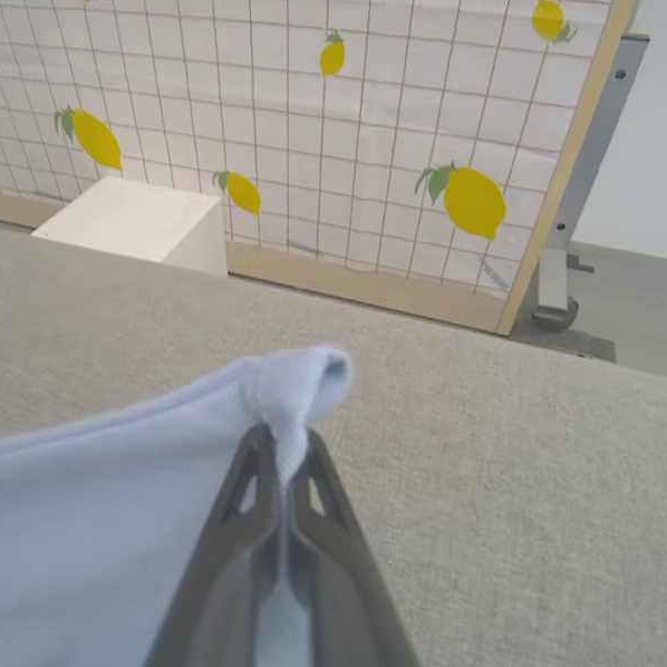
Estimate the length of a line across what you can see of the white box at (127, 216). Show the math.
Physical span ≈ 24.7 cm
Edges: (69, 204), (223, 237)
Span in pixels = √((223 − 69)² + (237 − 204)²) = 157 px
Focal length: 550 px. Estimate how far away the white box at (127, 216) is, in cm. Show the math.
Distance = focal length × physical span ÷ span in pixels = 550 × 24.7 ÷ 157 = 86.5 cm
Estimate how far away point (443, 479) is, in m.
0.236
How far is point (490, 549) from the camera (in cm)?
21.3
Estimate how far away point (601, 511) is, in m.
0.225
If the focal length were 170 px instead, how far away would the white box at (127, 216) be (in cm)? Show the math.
Distance = focal length × physical span ÷ span in pixels = 170 × 24.7 ÷ 157 = 26.7 cm
